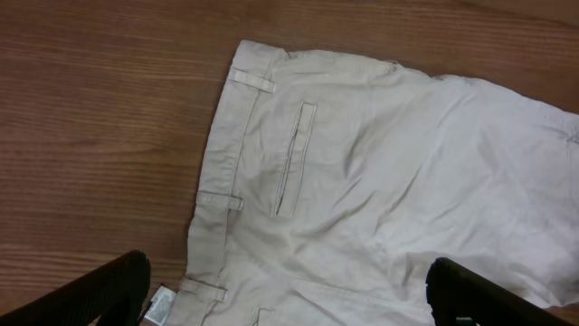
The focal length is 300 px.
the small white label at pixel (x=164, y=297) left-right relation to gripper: Left.
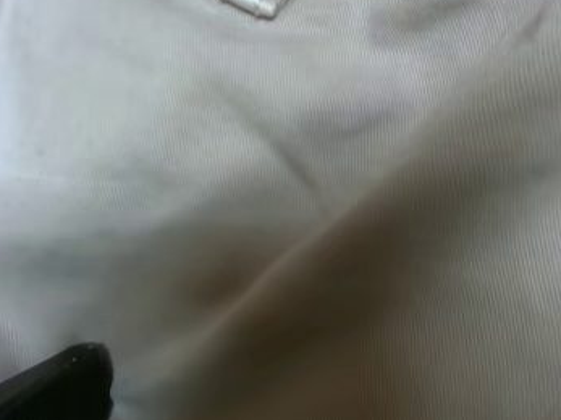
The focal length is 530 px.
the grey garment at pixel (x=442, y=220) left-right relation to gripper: Right.
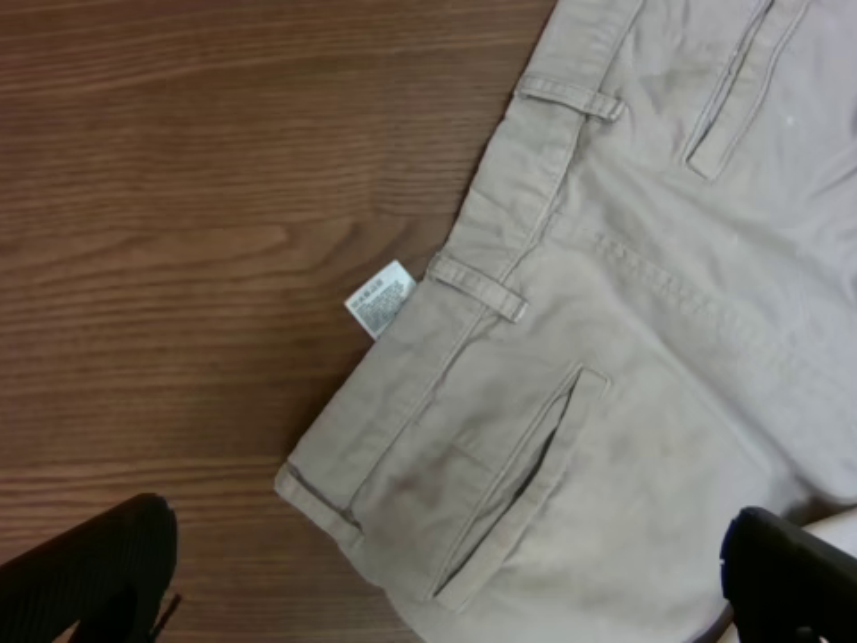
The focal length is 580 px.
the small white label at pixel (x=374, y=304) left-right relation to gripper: Left.
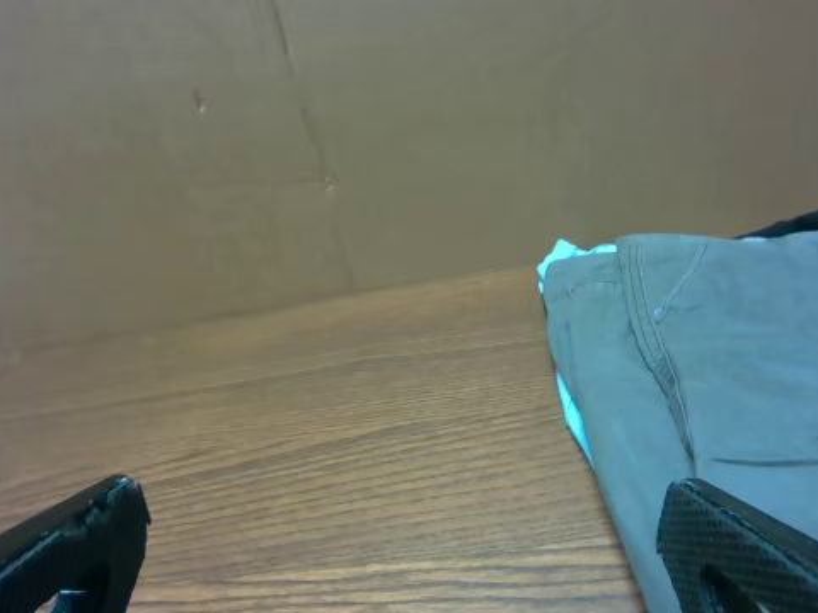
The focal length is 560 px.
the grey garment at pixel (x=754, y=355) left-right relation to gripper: Right.
